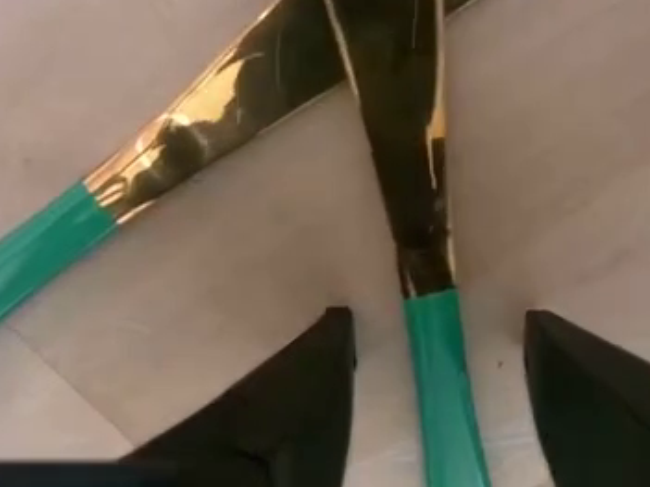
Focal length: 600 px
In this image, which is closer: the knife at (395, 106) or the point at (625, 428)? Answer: the point at (625, 428)
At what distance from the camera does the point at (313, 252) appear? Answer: 10.6 cm
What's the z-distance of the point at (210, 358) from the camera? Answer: 10.9 cm
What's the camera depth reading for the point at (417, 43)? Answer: 9.5 cm
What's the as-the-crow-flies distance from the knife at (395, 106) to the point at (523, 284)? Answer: 3.8 cm
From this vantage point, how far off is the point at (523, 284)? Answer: 10.4 cm
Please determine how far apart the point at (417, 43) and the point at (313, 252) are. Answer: 3.9 cm
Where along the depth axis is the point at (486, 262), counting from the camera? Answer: 10.4 cm
